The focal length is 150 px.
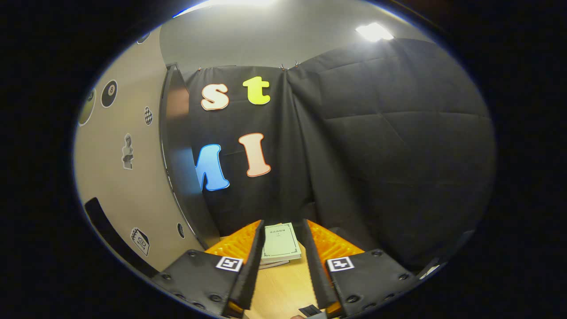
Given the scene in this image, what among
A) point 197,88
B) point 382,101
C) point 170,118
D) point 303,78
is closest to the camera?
point 170,118

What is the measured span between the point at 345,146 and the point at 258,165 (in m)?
0.55

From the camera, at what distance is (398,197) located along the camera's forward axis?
1.766 ft

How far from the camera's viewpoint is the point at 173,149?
296mm

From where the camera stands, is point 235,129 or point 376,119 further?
point 235,129

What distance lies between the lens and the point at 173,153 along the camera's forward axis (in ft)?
0.96

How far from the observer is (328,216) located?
0.85 metres

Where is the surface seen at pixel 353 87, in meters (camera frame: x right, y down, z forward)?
(0.400, -0.496, 0.643)

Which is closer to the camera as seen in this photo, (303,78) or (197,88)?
(197,88)

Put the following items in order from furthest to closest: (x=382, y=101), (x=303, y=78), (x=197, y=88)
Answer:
(x=303, y=78) > (x=197, y=88) > (x=382, y=101)

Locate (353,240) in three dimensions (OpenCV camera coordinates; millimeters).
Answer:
(451, 578, 722)

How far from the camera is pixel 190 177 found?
1.435 ft

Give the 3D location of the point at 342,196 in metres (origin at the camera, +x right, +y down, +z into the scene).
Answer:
(0.355, 0.237, 0.802)

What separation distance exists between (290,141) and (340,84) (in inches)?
21.89

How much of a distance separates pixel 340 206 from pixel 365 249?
0.41 meters

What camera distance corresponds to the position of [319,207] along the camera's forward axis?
2.879ft

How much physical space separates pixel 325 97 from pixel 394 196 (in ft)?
2.54

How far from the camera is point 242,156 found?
85.7 cm

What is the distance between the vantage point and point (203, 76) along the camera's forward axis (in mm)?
692

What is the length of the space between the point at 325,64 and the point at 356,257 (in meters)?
1.13

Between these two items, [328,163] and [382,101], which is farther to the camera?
[328,163]

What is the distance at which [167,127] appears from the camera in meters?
0.25

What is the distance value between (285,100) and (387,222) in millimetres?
1153
